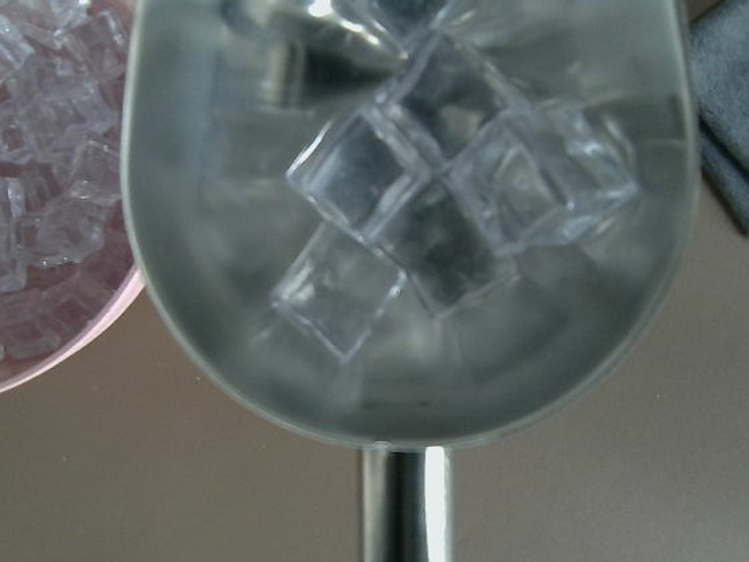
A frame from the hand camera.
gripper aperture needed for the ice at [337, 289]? That'd be about 1.8 centimetres.
